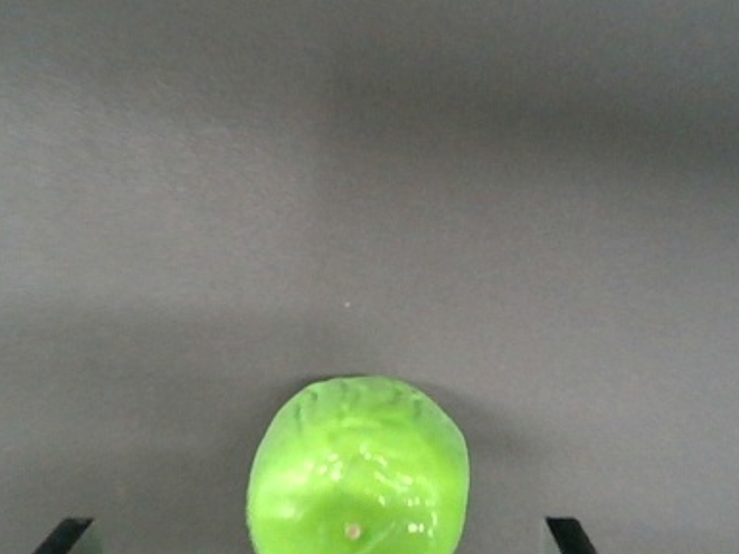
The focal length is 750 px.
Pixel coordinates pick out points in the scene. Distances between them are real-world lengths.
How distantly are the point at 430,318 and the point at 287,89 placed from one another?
3.92 inches

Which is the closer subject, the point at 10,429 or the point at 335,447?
the point at 335,447

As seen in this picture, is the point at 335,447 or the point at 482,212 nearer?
the point at 335,447

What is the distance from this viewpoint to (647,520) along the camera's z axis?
0.913 ft

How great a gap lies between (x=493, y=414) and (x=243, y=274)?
4.21 inches

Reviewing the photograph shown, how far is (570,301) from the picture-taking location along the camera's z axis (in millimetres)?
275

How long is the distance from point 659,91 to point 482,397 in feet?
0.423

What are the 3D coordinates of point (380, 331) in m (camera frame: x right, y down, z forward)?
(0.004, 0.020, 0.278)

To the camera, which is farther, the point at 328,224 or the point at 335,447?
the point at 328,224

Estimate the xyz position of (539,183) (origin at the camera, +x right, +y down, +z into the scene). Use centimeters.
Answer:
(6.2, -3.4, 27.4)

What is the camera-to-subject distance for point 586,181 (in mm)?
273

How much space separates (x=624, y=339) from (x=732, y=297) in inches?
1.65

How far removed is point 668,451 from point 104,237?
22.5 cm

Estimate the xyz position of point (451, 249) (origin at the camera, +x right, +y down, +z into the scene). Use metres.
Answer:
(0.030, -0.010, 0.276)

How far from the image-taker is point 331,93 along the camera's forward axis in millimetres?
274

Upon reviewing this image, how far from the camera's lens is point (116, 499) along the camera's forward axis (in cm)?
28.4

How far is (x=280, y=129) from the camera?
0.275 meters

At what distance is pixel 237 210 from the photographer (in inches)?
10.90

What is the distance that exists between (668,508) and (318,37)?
0.715 ft

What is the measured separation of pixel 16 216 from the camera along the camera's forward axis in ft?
0.917

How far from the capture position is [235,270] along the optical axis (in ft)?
0.912
